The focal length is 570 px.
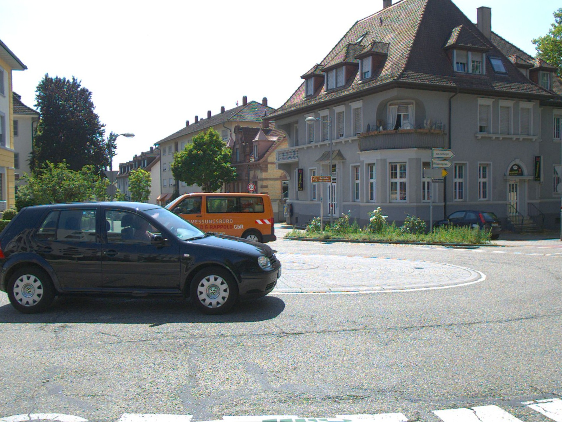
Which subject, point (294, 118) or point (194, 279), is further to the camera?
point (294, 118)

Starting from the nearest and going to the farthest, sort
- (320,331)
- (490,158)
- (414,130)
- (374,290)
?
1. (320,331)
2. (374,290)
3. (414,130)
4. (490,158)

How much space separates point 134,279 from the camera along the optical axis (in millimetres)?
7511

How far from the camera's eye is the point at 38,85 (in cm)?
5384

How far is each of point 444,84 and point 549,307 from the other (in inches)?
1037

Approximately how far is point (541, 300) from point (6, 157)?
39.4 metres

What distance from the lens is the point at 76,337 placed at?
644cm

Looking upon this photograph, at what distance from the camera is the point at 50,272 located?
7580 mm

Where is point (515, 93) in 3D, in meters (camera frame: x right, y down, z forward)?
(14.58, -6.96, 35.37)

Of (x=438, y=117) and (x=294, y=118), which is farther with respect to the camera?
(x=294, y=118)

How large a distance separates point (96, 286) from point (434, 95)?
29338mm

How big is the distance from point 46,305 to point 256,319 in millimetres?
3248

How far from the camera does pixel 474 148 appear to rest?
34.9m

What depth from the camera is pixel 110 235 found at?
8516mm

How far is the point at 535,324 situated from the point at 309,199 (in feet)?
114

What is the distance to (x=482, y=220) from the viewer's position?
28.9 m

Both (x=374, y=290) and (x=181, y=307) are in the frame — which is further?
(x=374, y=290)

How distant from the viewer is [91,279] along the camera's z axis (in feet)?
24.7

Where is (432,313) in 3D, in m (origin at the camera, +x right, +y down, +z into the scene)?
(2.05, 1.31, 7.65)

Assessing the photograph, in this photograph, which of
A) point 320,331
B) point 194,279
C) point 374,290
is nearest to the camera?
point 320,331

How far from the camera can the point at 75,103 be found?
177ft

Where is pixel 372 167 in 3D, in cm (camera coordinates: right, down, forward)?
(547, -247, 3376)

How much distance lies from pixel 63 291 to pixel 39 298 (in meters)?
0.45
